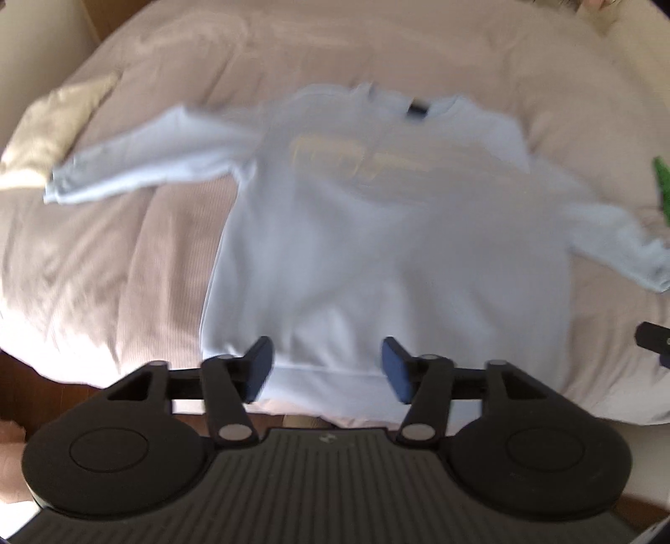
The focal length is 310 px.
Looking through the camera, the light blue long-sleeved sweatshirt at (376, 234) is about 34 cm away.
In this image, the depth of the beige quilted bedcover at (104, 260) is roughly 32 cm.
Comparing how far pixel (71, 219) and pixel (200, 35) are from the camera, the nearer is pixel (71, 219).
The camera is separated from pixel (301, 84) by 47 cm.
